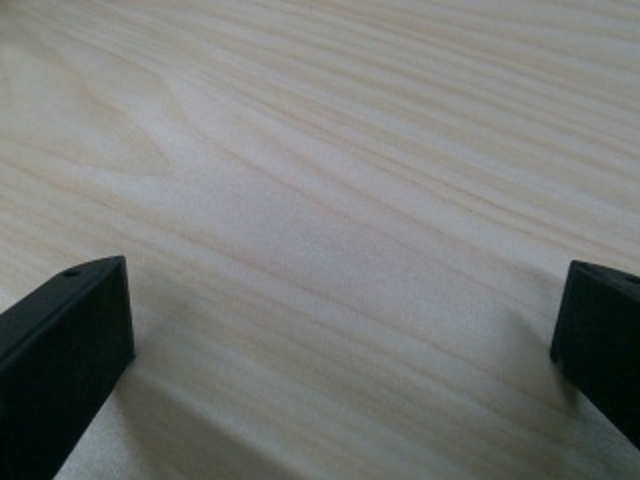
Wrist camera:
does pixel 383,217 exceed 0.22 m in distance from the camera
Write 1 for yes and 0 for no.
0
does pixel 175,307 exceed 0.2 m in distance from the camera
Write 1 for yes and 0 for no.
0
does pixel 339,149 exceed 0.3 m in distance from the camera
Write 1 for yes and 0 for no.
0
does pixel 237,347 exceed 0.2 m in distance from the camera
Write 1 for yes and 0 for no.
0
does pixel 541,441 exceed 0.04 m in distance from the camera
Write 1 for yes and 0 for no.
1
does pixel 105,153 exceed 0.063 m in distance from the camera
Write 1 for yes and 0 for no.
1
